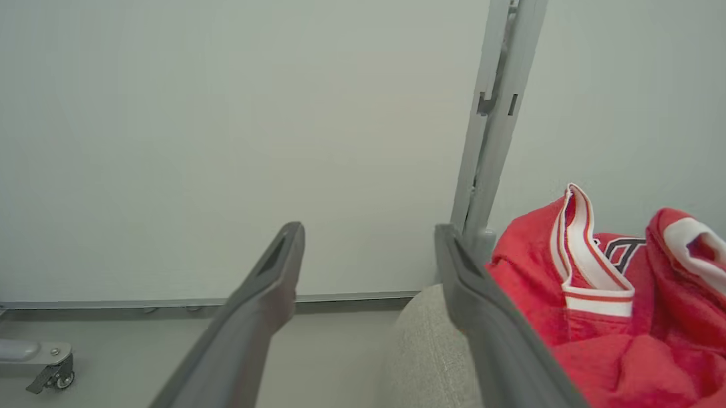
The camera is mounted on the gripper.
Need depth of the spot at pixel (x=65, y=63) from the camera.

17.4 inches

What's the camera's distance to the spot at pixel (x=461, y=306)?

3.3 inches

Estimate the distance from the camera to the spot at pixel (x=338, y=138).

21.2 inches

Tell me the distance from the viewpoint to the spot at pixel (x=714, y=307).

7.7 inches

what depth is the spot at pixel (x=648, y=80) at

21.1 inches

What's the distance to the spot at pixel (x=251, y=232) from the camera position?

24.0 inches

